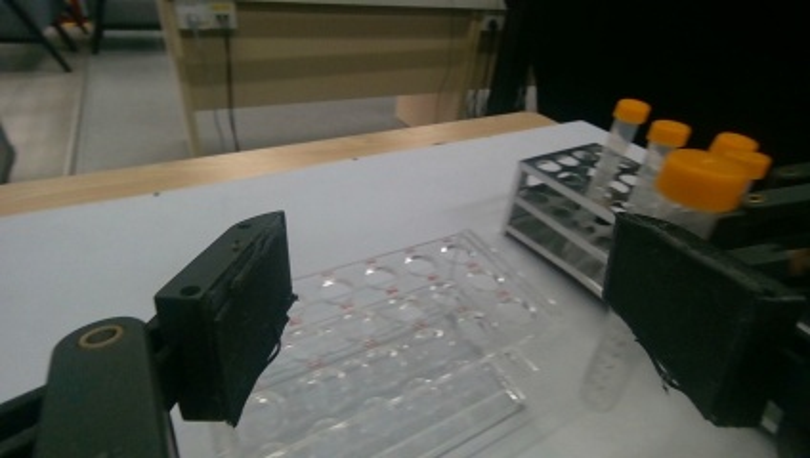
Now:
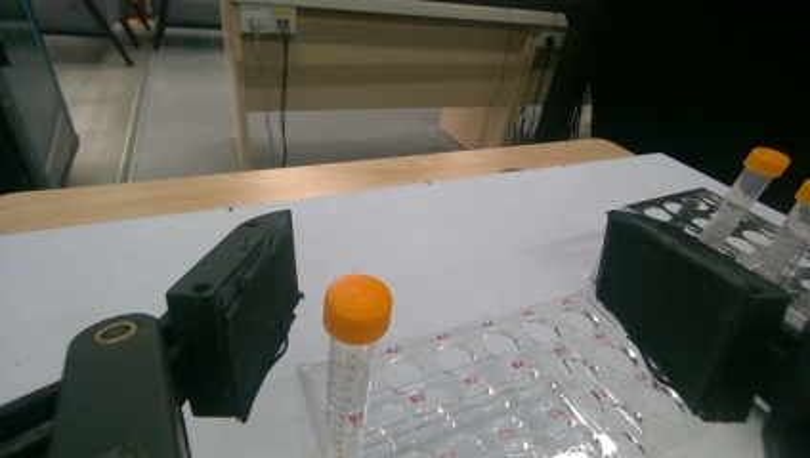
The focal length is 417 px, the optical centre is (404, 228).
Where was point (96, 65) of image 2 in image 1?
[30, 73]
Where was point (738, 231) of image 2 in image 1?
[617, 176]
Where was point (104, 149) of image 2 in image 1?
[45, 160]
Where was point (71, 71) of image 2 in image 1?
[3, 80]
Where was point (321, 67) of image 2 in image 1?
[267, 62]
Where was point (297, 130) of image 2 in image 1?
[250, 128]
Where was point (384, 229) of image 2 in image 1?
[309, 202]
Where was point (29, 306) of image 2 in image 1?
out of view
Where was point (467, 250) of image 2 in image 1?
[387, 215]
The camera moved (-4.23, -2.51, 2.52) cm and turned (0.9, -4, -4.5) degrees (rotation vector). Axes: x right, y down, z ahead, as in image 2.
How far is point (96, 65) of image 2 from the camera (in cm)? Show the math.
Match in image 1: (30, 73)
Lens distortion: small
Corrected for the turn = (30, 73) rotated by (-0.9, 4, 4.5) degrees = (93, 63)
Disparity in x = 93 − 96 = -3 px, too small to triangulate
Estimated depth ≈ 274.8 cm
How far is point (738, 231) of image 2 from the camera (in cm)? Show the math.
Match in image 1: (617, 176)
Lens distortion: small
Corrected for the turn = (617, 176) rotated by (-0.9, 4, 4.5) degrees = (658, 199)
Disparity in x = 658 − 738 = -80 px
Pixels from centre = 658 − 404 = 254 px
Depth = (focal length × move right − pixels from centre × move ahead) / disparity = (417 × (-4.23) − 254 × 2.52) / (-80) = (-1763.91 − 640.08) / (-80) = -2403.99 / (-80) = 30.0 cm
